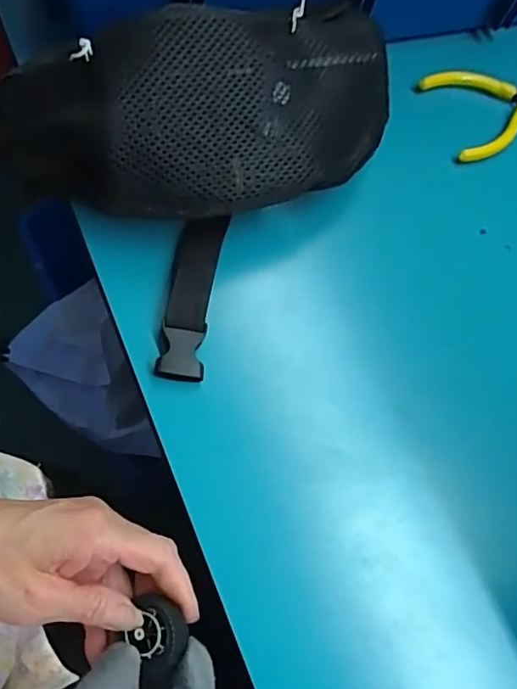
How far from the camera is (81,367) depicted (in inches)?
31.31

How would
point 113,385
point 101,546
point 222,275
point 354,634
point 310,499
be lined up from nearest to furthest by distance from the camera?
1. point 101,546
2. point 354,634
3. point 310,499
4. point 222,275
5. point 113,385

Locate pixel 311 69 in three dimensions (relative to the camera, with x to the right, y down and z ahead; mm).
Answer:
(26, -167, 424)

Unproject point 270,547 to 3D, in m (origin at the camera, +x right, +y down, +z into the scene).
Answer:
(0.005, 0.123, 0.326)

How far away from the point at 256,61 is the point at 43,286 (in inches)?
23.35

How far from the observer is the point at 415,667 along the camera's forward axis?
1.004 feet

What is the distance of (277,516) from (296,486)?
0.023m

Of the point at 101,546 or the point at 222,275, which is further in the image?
the point at 222,275

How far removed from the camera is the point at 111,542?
244 millimetres

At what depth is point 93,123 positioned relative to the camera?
0.346 metres

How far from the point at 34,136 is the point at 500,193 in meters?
0.331

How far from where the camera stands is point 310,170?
1.301 feet

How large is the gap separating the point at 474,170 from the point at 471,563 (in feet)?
0.939

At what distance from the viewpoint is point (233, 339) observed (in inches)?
14.85

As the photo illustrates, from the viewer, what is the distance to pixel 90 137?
0.350m

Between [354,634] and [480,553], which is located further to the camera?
[480,553]

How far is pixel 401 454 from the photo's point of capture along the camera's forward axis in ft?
1.211

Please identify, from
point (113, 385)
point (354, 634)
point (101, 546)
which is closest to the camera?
point (101, 546)

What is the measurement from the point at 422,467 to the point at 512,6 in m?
0.378

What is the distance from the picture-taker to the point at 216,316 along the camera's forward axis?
1.238 feet

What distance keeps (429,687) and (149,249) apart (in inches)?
12.35

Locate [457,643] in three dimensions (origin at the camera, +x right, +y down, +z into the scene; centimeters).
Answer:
(10.8, 17.1, 31.8)

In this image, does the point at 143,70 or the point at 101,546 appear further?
the point at 143,70
